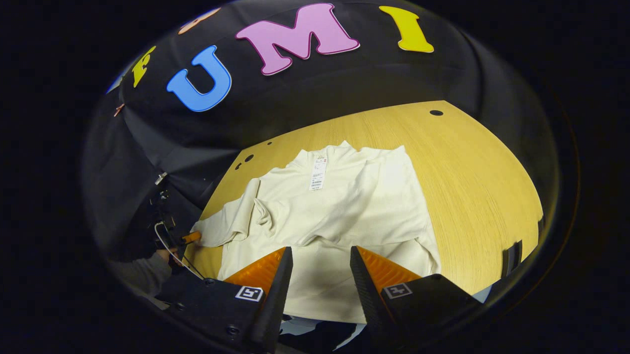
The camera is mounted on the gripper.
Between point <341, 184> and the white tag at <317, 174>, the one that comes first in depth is point <341, 184>.
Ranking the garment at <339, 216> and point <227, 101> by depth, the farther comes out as point <227, 101>.
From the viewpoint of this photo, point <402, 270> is 8.4 cm away.
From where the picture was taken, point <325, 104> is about 60.6 cm away.
